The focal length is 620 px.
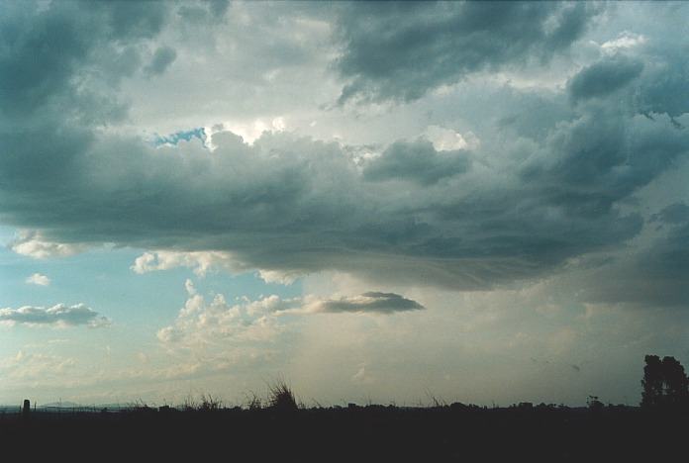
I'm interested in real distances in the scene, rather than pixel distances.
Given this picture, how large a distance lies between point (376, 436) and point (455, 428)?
8.23ft

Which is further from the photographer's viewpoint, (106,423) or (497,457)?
(106,423)

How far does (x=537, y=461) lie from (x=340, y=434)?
238 inches

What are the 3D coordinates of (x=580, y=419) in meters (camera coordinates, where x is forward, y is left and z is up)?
(20.69, -7.85, -6.27)

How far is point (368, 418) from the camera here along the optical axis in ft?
69.3

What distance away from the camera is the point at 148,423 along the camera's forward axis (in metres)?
22.7

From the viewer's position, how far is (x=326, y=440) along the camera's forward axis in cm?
1781

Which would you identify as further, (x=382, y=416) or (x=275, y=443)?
(x=382, y=416)

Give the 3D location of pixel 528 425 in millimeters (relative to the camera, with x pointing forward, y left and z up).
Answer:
(18844, -5563, -5892)

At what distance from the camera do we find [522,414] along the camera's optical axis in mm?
21875

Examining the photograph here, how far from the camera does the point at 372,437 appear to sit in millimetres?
17844

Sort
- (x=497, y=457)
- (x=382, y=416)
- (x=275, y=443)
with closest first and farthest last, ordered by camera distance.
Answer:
1. (x=497, y=457)
2. (x=275, y=443)
3. (x=382, y=416)

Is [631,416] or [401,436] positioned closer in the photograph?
[401,436]

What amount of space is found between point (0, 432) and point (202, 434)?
938cm

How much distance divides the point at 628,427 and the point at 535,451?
4817mm

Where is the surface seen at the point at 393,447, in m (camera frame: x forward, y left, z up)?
(16.61, -1.31, -5.78)

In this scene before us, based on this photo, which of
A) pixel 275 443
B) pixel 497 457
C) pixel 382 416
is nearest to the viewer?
pixel 497 457

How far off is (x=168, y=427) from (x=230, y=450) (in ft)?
15.3

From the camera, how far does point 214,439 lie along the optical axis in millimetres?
18969

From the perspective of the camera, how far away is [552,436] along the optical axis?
1728 centimetres

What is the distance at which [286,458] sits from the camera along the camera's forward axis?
53.6ft

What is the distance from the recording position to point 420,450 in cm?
1609

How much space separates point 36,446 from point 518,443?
597 inches
